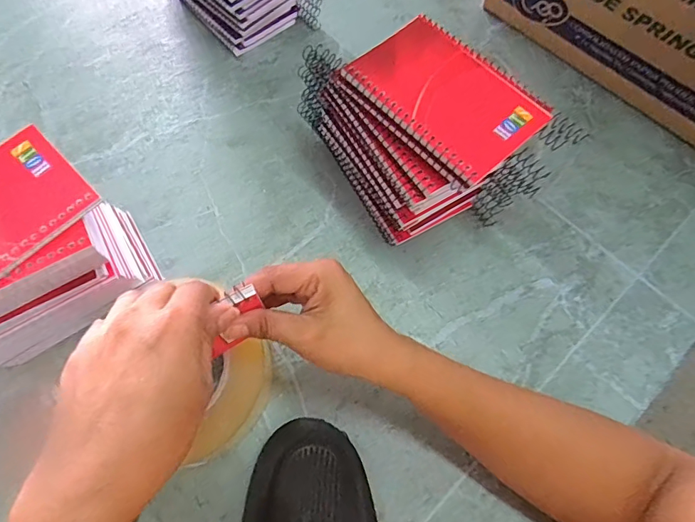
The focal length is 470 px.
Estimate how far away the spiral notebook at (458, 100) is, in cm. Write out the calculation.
Edges: (385, 39), (514, 152)
Physical size ~ 12.3 cm
Size in the image = sqrt((514 - 385)**2 + (152 - 39)**2) = 171 px
Depth = focal length * physical size / size in the image = 470 * 12.3 / 171 = 33.8 cm
